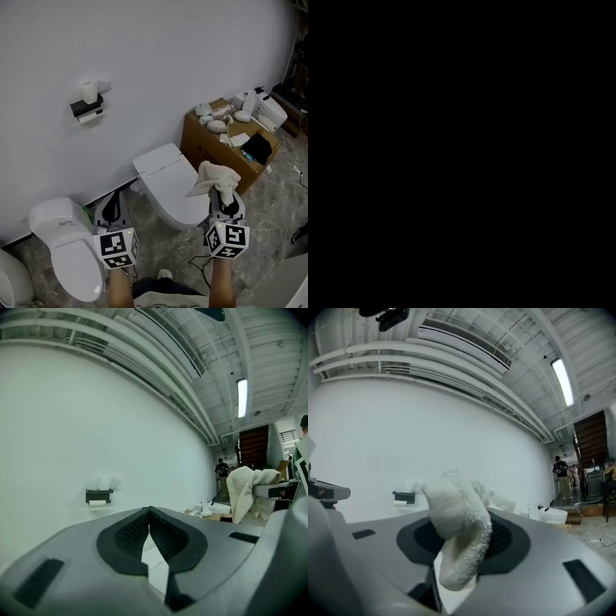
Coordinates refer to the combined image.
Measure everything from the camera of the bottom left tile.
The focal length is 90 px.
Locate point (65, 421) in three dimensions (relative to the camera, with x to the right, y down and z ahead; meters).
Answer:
(-0.615, -0.293, 0.439)

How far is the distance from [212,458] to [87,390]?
454.5 centimetres

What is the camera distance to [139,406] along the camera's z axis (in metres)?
1.017

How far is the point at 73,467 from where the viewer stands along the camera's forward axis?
46.3cm

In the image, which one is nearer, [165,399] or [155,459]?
[155,459]

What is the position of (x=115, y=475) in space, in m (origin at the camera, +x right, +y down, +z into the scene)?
(-0.302, 0.108, 0.678)

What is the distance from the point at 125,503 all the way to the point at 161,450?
2.482 feet

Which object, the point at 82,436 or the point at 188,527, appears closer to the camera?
the point at 188,527

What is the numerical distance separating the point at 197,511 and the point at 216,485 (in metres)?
3.361

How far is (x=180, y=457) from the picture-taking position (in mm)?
1515

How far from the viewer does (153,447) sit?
3.489 ft

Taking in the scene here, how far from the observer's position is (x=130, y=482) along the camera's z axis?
30.22 inches

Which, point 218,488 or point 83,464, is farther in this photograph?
point 218,488

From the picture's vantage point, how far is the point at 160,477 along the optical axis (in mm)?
1065

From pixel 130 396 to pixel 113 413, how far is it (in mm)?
393

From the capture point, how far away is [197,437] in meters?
2.517

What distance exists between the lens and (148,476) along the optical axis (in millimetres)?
936

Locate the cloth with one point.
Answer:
(248, 489)
